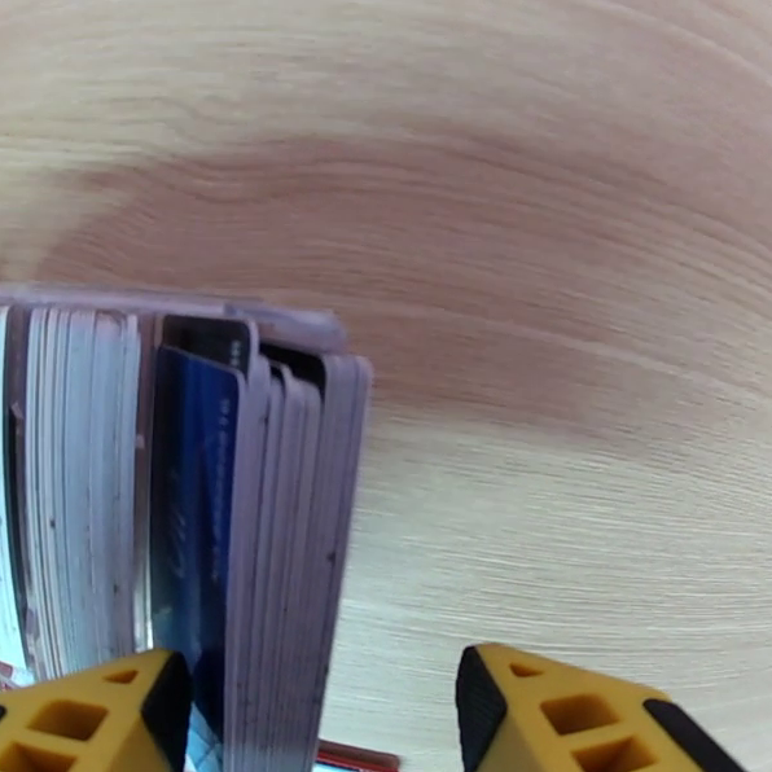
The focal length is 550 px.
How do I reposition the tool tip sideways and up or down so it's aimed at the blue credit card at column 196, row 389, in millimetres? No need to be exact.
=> Shift 20 millimeters to the left and 51 millimeters up.
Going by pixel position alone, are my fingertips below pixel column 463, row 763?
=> No.
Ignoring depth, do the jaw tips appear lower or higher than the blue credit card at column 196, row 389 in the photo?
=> The jaw tips are lower in the photo.
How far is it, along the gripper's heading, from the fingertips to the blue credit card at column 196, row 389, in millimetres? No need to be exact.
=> 14 millimeters ahead.
